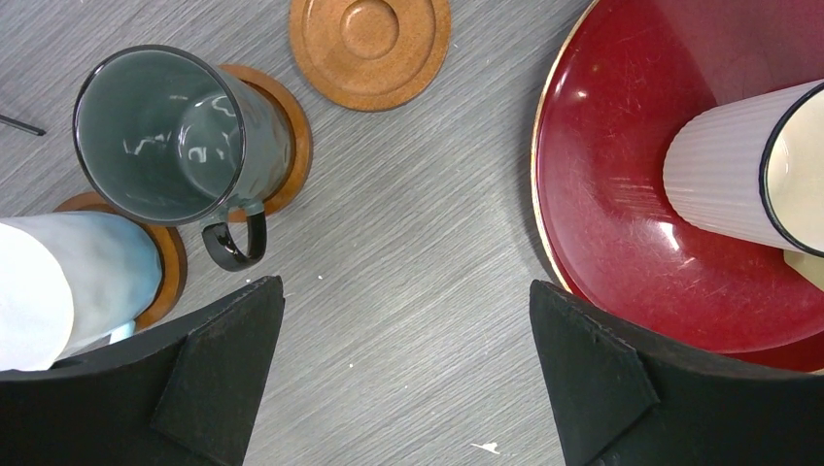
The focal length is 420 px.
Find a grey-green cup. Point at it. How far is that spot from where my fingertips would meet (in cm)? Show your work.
Where the fingertips would meet: at (404, 286), depth ≈ 14.9 cm
Grey-green cup: at (184, 138), depth ≈ 28.6 cm
Forward = object depth − fingertip depth = 28.6 − 14.9 = 13.7 cm
Right of the fingertips ≈ -15.3 cm
Down from the fingertips ≈ -8.5 cm
Distance = √(forward² + right² + down²) = √(13.7² + (-15.3)² + (-8.5)²) = 22.2 cm
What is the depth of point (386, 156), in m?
0.301
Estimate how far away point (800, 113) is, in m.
0.196
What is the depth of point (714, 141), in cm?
23.8
